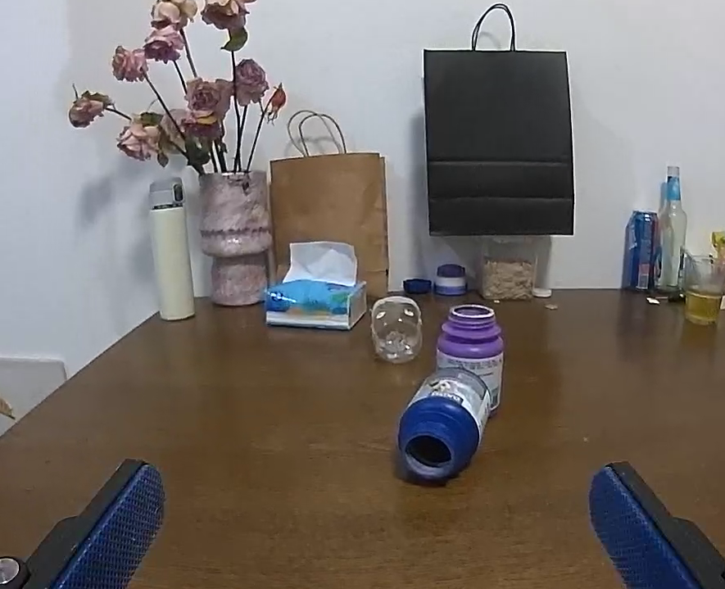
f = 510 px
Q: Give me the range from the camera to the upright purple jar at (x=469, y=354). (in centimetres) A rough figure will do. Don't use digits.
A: Forty-four centimetres.
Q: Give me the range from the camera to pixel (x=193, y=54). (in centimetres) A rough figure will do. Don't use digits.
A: Eighty-eight centimetres.
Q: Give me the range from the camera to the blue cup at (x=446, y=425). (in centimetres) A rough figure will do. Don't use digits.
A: Thirty-five centimetres.
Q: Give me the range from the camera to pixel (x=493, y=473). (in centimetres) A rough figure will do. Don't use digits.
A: Thirty-seven centimetres.
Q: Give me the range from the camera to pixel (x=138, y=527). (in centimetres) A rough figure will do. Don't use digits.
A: Nine centimetres.
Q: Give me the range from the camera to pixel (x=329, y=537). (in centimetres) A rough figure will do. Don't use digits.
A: Thirty centimetres.
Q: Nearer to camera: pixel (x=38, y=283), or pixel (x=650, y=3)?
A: Pixel (x=650, y=3).
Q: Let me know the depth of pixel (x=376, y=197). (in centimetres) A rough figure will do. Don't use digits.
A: Eighty-nine centimetres.
